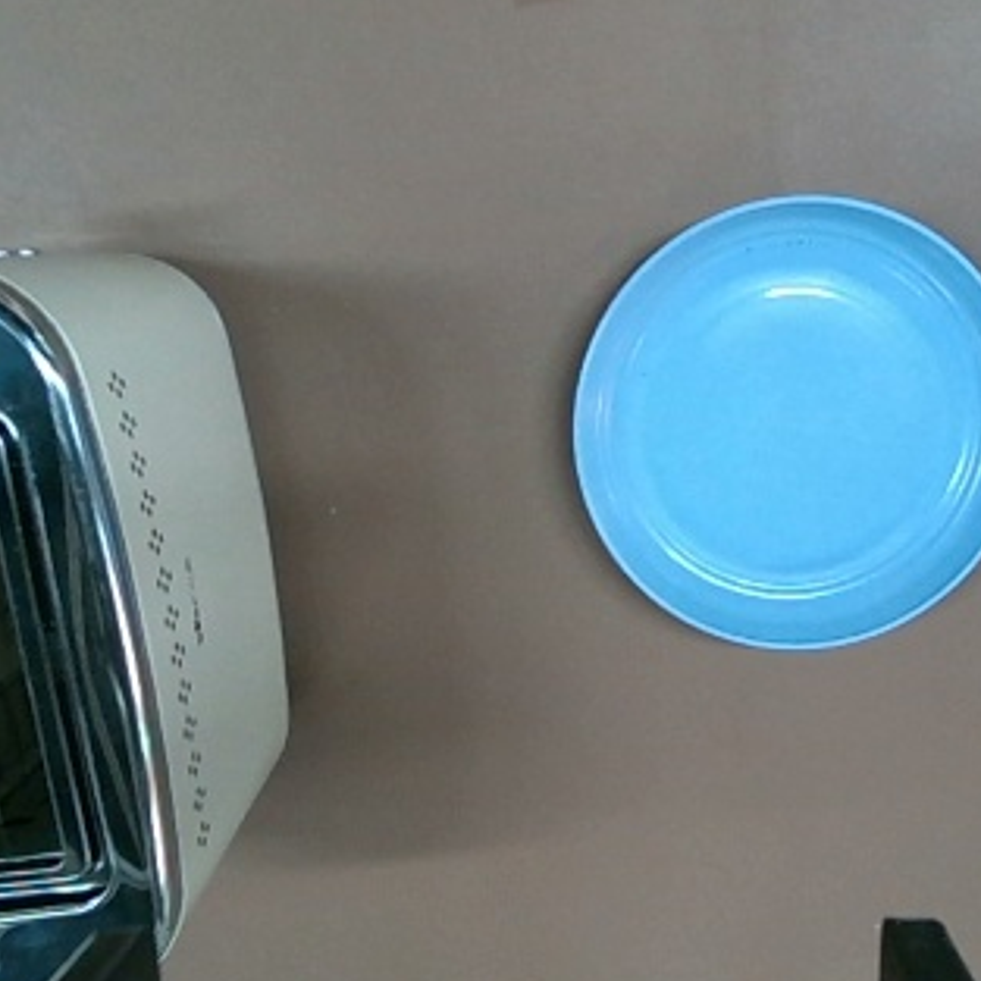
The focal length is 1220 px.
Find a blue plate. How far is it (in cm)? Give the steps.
Location: (800, 402)
Edges: (802, 199), (802, 647)
Apparent size = 647 − 199 = 448 px
True size ≈ 19.9 cm
Depth = focal length × true size / apparent size = 1220 × 19.9 / 448 = 54.2 cm
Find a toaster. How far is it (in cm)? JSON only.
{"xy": [1, 427], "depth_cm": 35.7}
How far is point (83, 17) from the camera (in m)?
0.506
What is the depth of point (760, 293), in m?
0.529
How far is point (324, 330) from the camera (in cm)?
53.5
